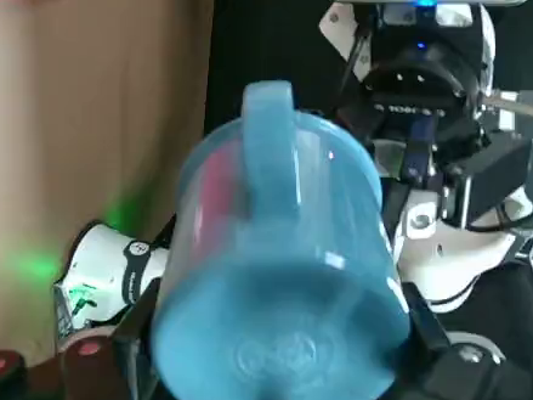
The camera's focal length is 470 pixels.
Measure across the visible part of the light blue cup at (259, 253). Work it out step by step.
Actual size ≈ 6.2 cm
Edge pixels: (174, 237), (398, 281)
Size in the image = √((398 − 174)² + (281 − 237)²) = 228 px
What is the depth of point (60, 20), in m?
0.733
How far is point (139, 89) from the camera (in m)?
1.050
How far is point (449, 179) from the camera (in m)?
0.253
